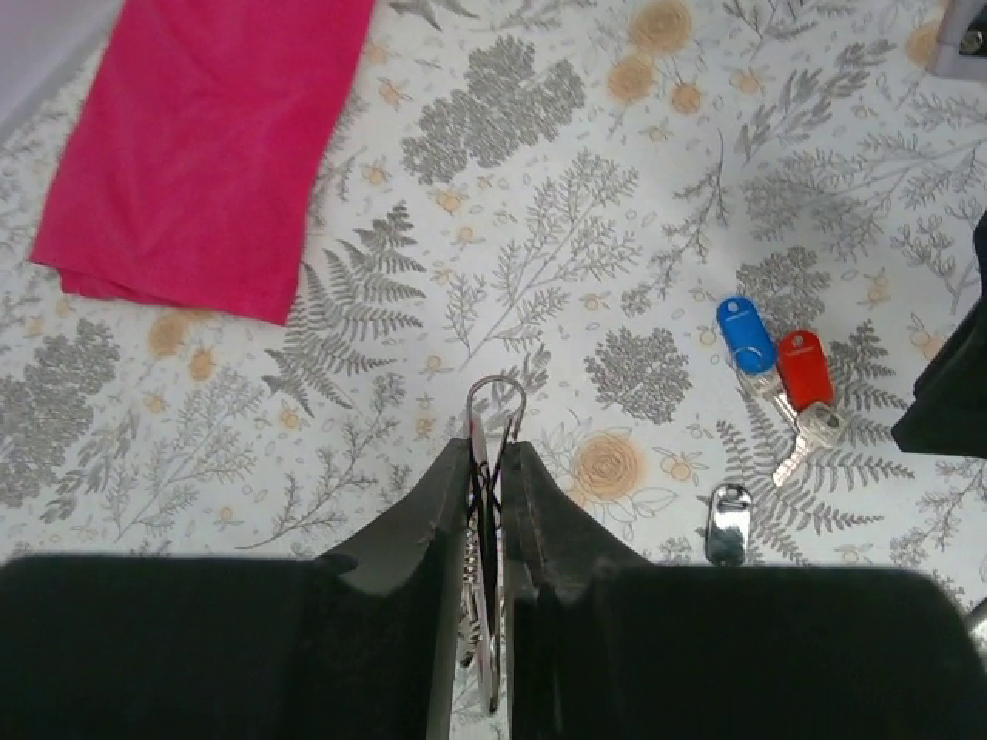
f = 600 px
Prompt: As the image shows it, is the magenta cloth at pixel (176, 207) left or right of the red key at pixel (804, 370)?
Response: left

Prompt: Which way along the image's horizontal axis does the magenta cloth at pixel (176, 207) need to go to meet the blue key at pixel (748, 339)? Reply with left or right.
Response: right

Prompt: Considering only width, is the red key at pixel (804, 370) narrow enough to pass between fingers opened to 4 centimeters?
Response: yep

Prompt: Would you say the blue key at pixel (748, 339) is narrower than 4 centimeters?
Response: yep

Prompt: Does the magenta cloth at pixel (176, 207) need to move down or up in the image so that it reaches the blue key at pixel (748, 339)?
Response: down

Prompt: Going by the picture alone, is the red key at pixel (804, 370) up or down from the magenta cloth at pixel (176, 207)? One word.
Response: down

